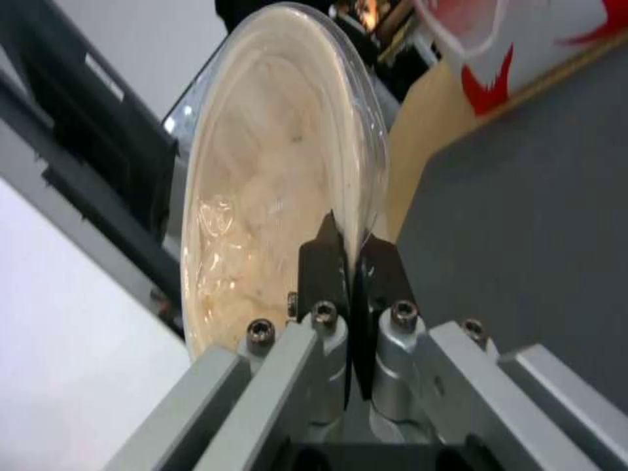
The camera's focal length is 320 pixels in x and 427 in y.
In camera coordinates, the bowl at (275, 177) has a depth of 18.3cm.
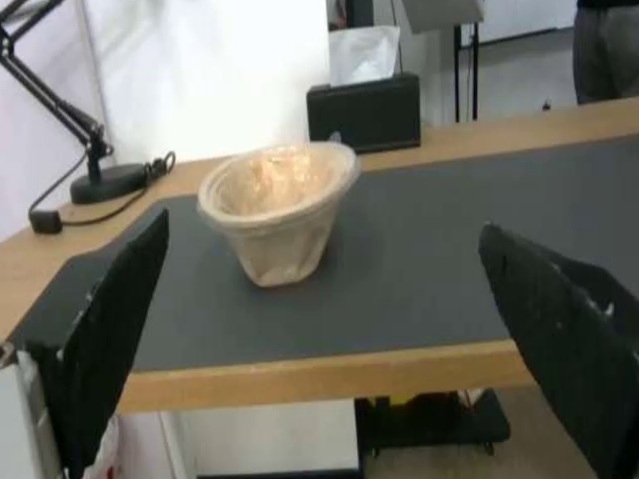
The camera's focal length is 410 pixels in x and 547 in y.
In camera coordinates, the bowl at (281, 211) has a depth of 30.2cm.
